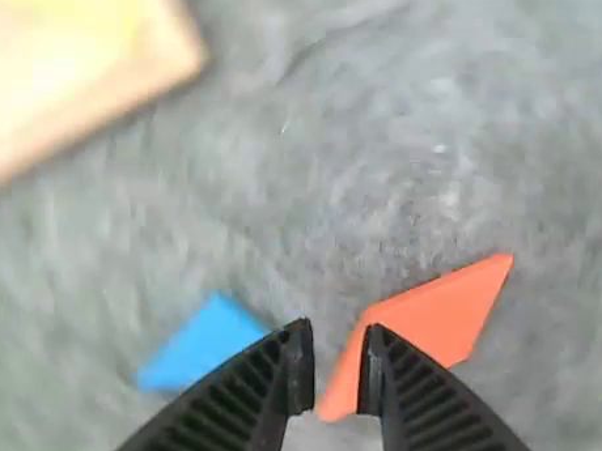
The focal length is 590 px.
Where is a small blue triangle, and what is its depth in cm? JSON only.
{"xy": [223, 328], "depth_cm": 16.4}
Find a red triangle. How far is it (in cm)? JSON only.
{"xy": [439, 315], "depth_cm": 17.7}
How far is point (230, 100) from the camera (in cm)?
16.4
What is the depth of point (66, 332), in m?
0.163
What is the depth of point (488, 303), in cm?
18.1
